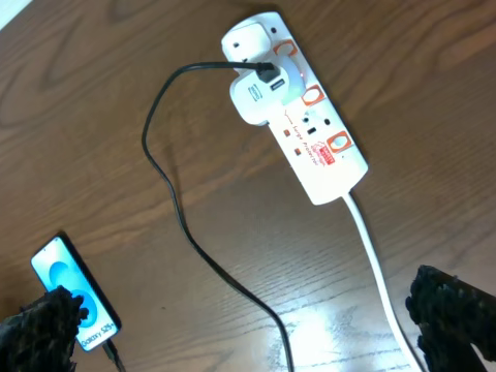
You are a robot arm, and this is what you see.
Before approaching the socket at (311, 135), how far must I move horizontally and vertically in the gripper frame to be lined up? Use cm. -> 7.9 cm to the right / 2.4 cm down
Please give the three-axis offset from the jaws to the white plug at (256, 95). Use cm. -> 2.3 cm to the right / 1.6 cm up / 25.0 cm forward
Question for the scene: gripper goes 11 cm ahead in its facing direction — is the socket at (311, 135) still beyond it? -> Yes
